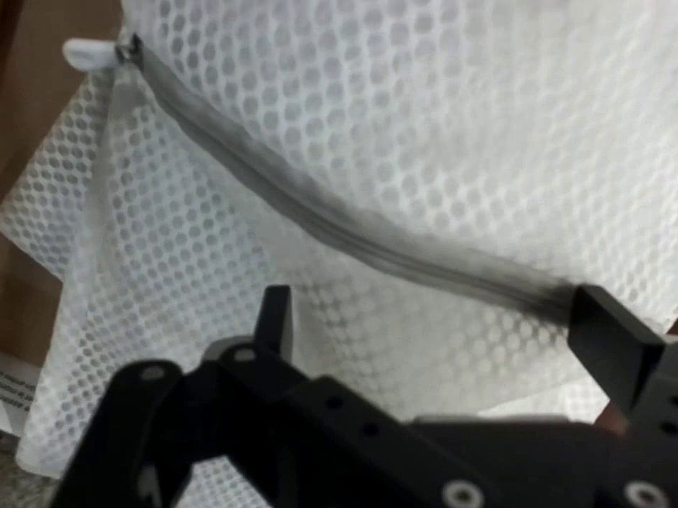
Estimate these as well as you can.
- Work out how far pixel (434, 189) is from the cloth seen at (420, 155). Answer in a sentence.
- Taking depth into account, pixel (434, 189) and the cloth seen at (420, 155) are 0.01 metres apart.
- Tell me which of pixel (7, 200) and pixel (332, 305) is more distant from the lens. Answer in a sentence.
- Of pixel (7, 200) and pixel (332, 305), the one sitting further away is pixel (7, 200).
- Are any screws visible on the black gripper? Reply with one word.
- Yes
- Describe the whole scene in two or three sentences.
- A white mesh bag with a grey zipper fills most of the view, lying over a brown surface. Black gripper parts with visible screws reach in from the bottom and right edges. A bit of printed white material shows at the left edge.
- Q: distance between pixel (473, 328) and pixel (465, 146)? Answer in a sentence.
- The estimated distance from pixel (465, 146) to pixel (473, 328) is 0.05 metres.
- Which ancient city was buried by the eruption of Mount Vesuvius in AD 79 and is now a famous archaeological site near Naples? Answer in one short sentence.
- The city was Pompeii.
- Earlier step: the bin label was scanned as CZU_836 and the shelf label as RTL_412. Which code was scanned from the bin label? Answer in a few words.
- CZU_836
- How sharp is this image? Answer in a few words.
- Somewhat soft and blurry
